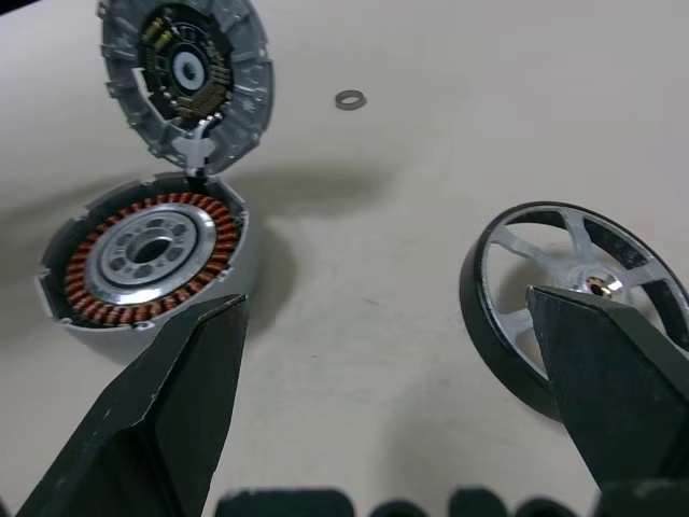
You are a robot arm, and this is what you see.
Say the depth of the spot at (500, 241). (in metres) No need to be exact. about 0.16 metres
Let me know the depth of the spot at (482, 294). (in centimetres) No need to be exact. about 15 centimetres
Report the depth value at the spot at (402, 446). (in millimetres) about 154 millimetres
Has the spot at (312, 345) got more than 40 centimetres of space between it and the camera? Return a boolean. false
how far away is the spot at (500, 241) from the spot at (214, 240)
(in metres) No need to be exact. about 0.12 metres
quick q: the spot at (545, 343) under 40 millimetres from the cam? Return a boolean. false
